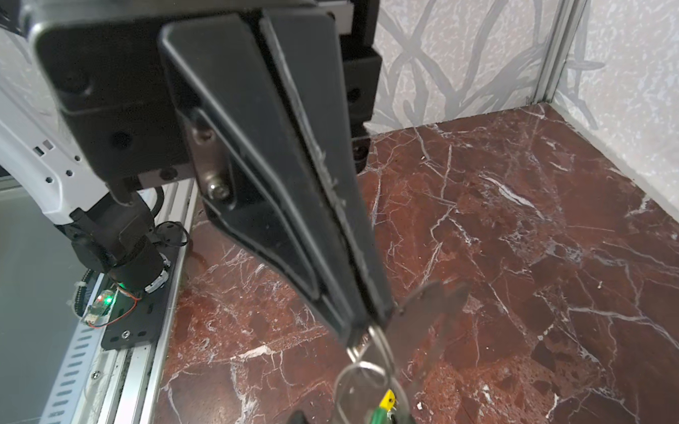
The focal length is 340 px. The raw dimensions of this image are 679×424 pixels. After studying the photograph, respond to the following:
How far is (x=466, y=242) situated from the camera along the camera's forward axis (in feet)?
1.585

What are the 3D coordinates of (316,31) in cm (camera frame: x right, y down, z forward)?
(-0.6, -4.6, 9.5)

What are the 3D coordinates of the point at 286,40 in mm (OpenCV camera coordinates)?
(-14, -41, 91)

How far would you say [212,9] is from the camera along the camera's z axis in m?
0.089

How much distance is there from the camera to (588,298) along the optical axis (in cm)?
40.4

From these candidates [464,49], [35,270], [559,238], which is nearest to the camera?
[559,238]

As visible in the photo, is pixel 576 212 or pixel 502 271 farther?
pixel 576 212

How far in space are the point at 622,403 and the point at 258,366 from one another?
38.5 centimetres

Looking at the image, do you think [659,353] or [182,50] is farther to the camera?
[659,353]

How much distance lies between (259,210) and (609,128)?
2.351 ft

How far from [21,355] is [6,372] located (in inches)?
0.86

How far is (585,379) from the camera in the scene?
0.343 meters

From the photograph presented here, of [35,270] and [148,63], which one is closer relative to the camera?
[148,63]

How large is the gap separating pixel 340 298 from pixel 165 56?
0.068 m

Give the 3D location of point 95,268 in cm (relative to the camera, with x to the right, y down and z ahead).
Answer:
(-29.4, 6.5, 41.4)

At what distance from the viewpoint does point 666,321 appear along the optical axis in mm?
374

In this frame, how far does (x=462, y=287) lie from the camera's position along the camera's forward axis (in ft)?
1.421

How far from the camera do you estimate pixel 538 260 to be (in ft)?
1.470

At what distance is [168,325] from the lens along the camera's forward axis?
44.6 cm

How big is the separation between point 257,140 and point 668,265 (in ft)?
1.843

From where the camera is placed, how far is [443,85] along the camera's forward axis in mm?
719

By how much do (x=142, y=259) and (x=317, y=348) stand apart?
0.843 ft

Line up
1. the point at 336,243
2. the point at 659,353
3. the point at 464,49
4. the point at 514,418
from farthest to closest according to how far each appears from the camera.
the point at 464,49
the point at 659,353
the point at 514,418
the point at 336,243
